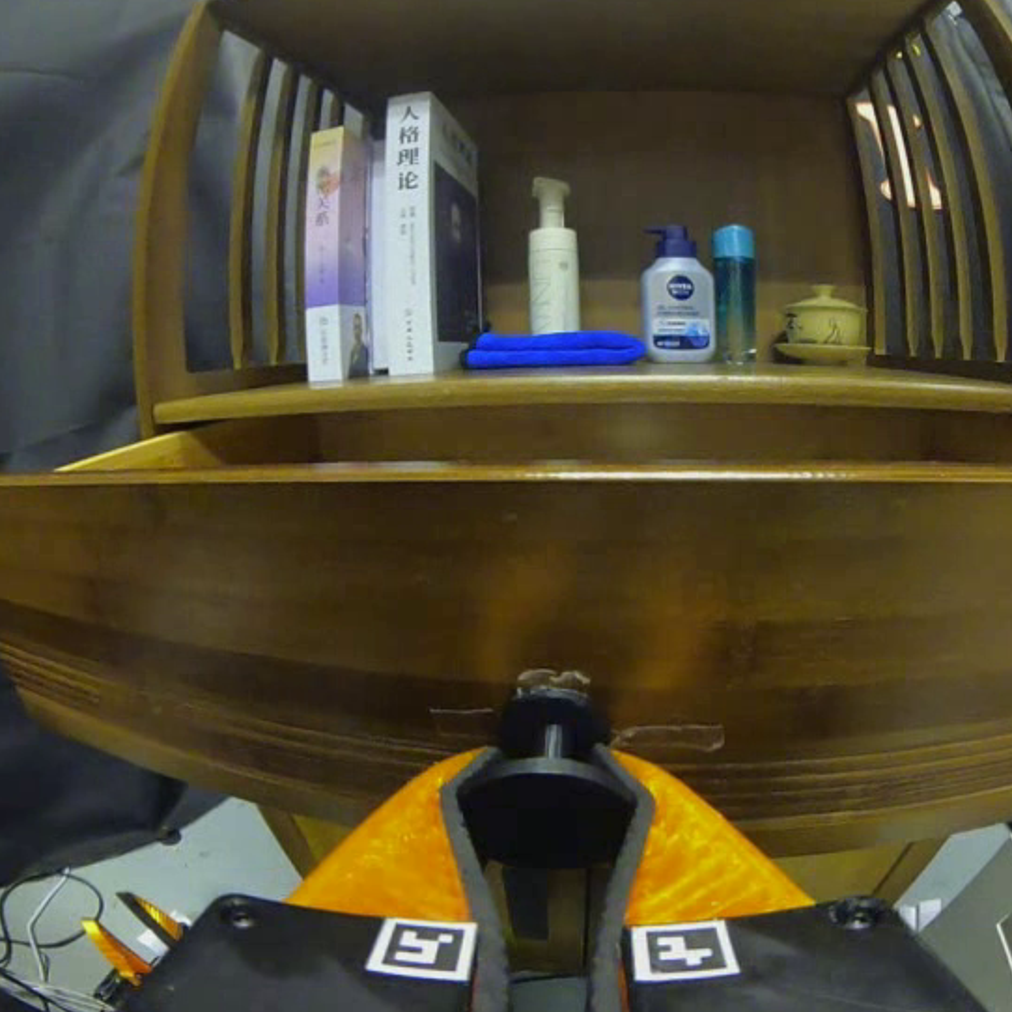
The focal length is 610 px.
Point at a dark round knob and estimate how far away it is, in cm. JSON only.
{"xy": [549, 727], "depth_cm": 14.0}
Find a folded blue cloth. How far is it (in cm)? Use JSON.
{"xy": [553, 351], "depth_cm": 44.7}
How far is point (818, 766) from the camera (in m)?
0.15
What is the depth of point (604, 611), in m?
0.14
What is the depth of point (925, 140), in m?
0.34
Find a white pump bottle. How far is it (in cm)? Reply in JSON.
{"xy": [553, 262], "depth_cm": 47.7}
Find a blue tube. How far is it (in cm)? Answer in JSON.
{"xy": [734, 294], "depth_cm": 47.6}
